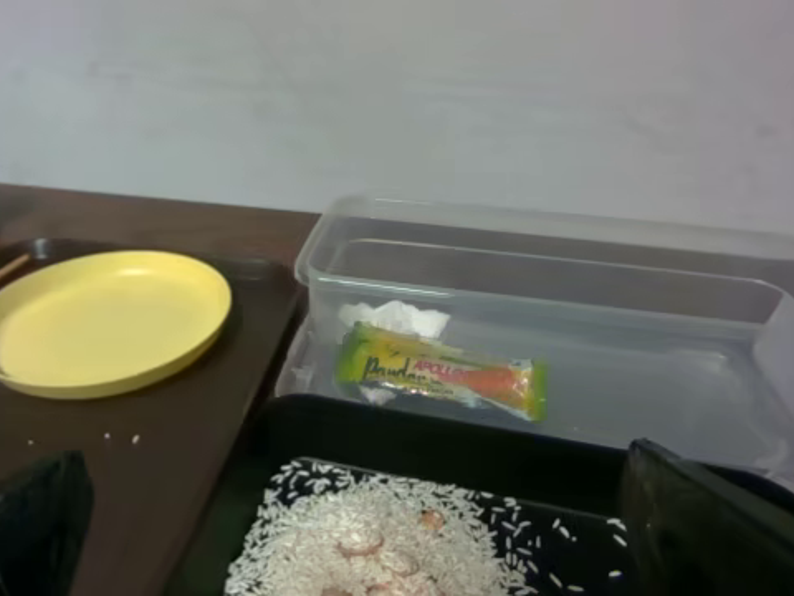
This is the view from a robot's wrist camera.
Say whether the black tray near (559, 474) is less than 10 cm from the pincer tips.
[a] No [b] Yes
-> a
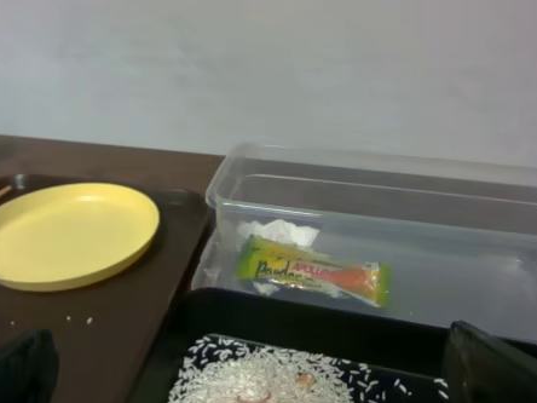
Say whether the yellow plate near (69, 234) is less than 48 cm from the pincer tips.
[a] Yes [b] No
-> a
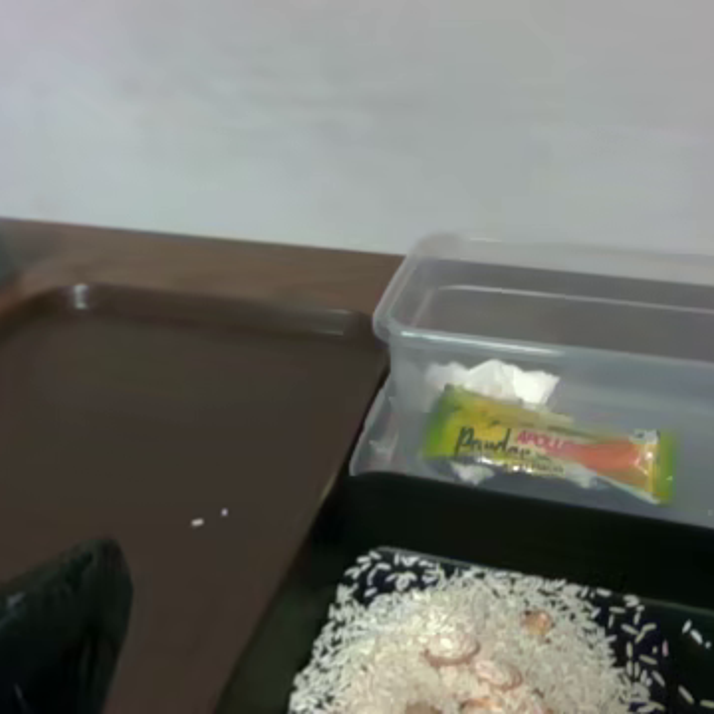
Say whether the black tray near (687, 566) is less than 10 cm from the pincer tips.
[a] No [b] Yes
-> a
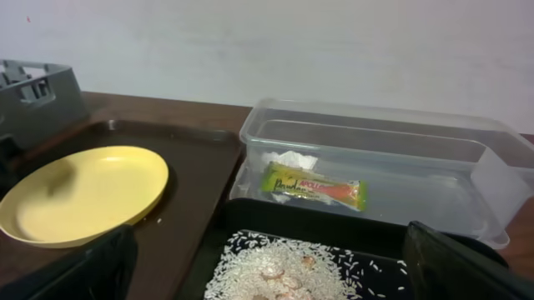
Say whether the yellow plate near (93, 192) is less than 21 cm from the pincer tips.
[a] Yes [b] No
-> b
